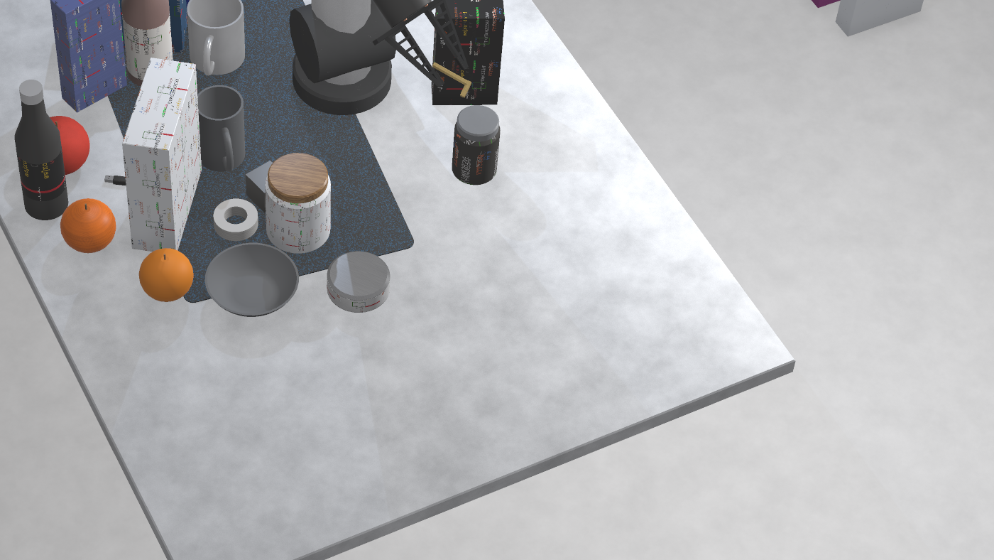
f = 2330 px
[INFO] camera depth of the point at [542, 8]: 482 cm
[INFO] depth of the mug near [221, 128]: 321 cm
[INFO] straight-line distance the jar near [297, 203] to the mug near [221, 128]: 18 cm
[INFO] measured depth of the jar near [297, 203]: 311 cm
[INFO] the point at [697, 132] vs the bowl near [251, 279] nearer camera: the bowl near [251, 279]
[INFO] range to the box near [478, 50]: 330 cm
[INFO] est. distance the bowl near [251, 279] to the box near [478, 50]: 47 cm
